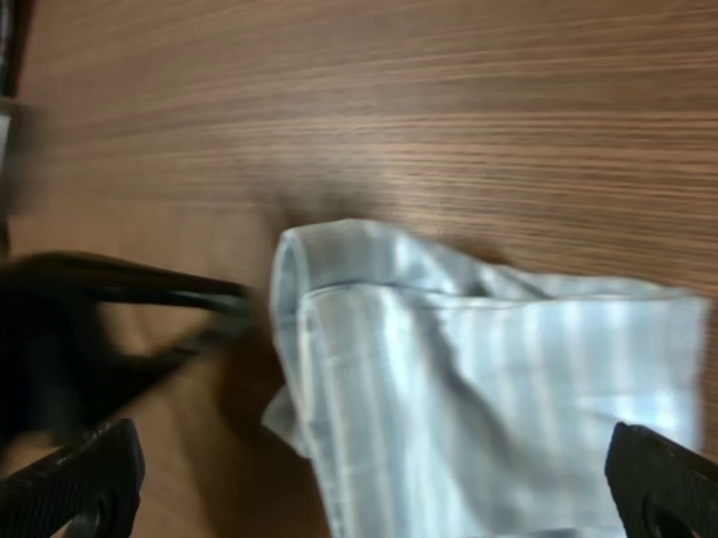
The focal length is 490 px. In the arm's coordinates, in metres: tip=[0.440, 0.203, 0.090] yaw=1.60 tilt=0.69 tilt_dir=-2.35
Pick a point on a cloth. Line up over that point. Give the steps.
Cloth: at (471, 366)
Spot straight below the gripper: (472, 398)
Gap right in the picture ≈ -0.001 m
Gap up in the picture ≈ 0.009 m
Picture right, in the arm's axes = (cos(yaw), sin(yaw)) = (cos(1.60), sin(1.60)) = (-0.029, 1.000)
Picture up, in the arm's axes = (-sin(yaw), cos(yaw)) = (-1.000, -0.029)
Move = gap right * picture right + gap up * picture up = -0.001 * (-0.029, 1.000) + 0.009 * (-1.000, -0.029) = (-0.009, -0.001) m
Goal = tip + move = (0.440, 0.203) + (-0.009, -0.001) = (0.431, 0.202) m
Length of the move = sqrt((-0.009)^2 + (-0.001)^2) = 0.009 m
Lined up before the move (within 0.02 m)? 0.009 < 0.02, so yes
